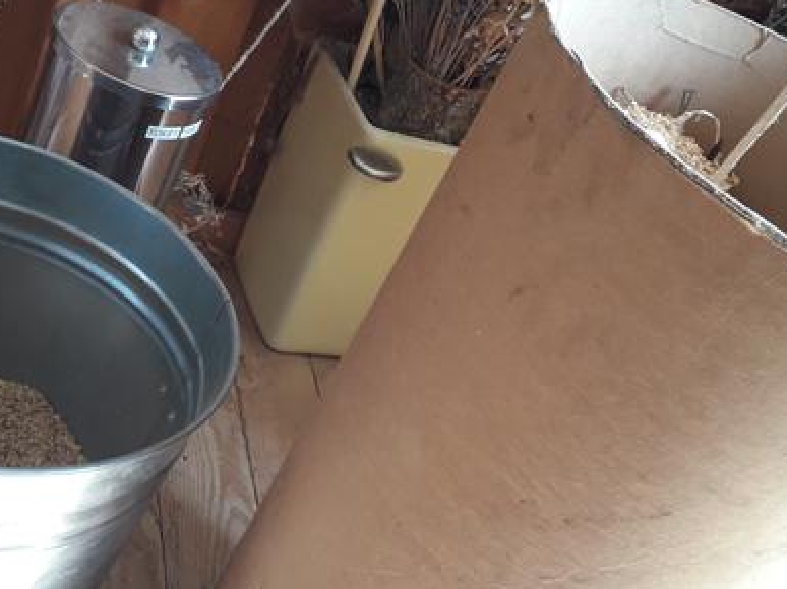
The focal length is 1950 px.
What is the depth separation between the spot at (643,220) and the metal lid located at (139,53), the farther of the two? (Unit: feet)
about 1.7 feet
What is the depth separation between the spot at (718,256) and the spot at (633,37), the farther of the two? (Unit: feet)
about 0.7 feet
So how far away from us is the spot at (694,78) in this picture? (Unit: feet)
about 4.1 feet
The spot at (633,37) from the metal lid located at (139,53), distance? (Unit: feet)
about 1.5 feet
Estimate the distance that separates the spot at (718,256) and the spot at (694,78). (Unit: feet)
about 0.9 feet
